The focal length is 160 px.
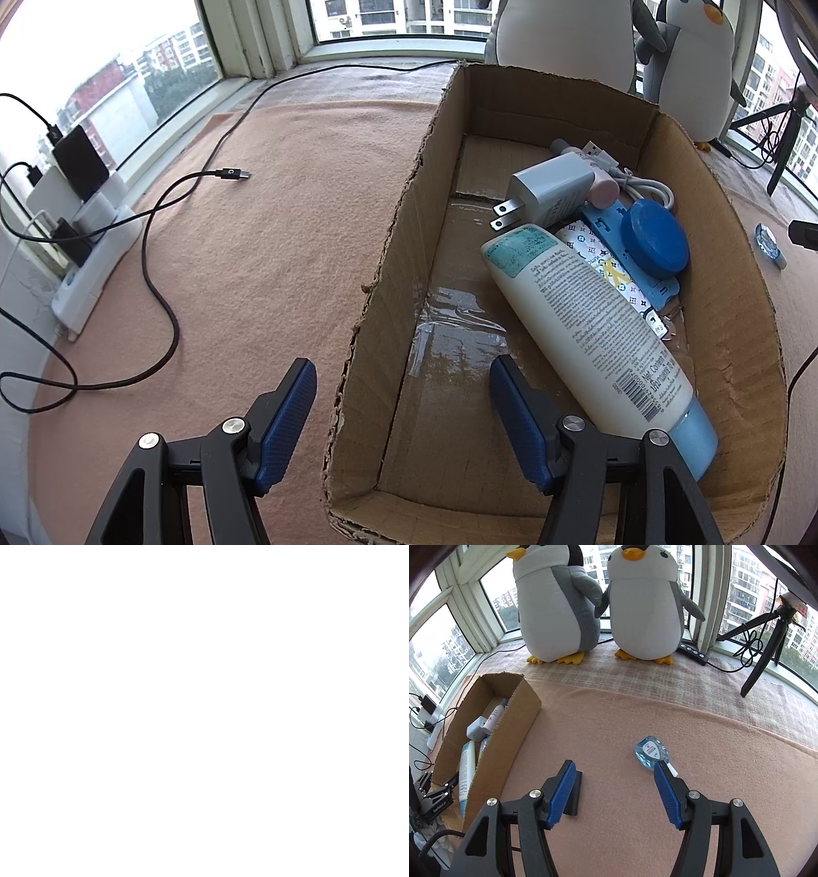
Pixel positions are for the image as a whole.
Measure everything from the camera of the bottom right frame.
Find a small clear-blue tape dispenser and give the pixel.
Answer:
[650, 753]

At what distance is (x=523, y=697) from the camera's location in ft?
0.612

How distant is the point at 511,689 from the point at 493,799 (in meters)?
0.219

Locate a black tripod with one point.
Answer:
(764, 652)

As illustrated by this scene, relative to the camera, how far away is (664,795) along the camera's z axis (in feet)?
0.279

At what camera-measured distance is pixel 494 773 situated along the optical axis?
15.4cm

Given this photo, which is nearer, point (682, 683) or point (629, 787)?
point (629, 787)

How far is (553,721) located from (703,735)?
20.7cm

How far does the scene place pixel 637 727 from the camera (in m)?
0.198

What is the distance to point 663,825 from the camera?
0.137m

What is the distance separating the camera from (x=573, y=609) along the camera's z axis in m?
0.208

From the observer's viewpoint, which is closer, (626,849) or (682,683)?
(626,849)

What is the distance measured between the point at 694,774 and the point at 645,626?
210 mm

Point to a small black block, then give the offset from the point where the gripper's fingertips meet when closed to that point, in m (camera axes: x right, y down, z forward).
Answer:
[575, 796], offset (-0.043, 0.043, 0.025)

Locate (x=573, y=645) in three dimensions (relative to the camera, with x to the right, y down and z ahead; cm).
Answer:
(-7.5, -14.2, 25.9)

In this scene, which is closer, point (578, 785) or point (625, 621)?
point (578, 785)

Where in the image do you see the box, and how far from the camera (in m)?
(511, 724), 0.173 m

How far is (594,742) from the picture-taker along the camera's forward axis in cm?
19.6

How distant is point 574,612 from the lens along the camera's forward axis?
21.2 centimetres

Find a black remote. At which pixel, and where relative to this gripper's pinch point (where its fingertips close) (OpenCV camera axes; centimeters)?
(693, 652), offset (14.8, -16.9, 12.2)

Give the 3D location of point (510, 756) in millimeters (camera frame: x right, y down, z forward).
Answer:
(-144, 46, 182)

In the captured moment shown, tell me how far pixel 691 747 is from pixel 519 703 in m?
0.227
